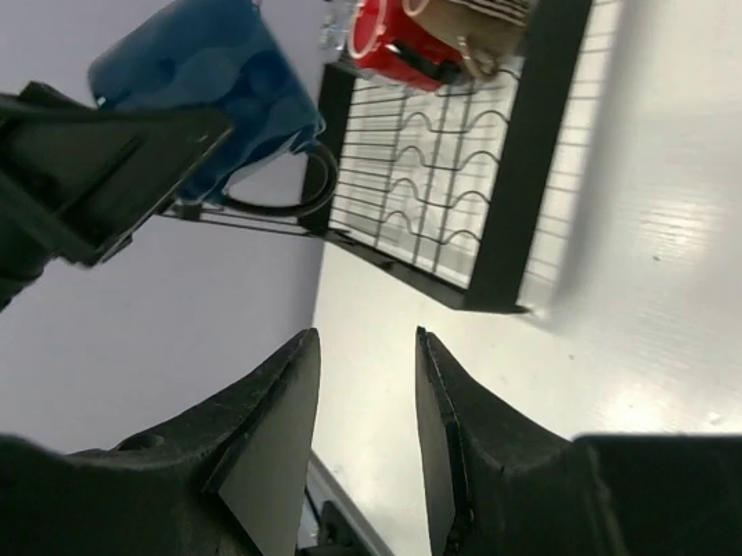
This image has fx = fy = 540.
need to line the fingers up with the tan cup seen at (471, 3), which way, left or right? right
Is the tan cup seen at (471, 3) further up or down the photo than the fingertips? up
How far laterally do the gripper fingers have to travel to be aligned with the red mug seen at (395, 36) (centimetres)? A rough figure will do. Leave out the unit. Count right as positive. 1
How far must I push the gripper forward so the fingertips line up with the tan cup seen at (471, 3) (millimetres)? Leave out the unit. 347
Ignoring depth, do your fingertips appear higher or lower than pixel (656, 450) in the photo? higher
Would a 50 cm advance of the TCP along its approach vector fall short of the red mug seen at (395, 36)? nope
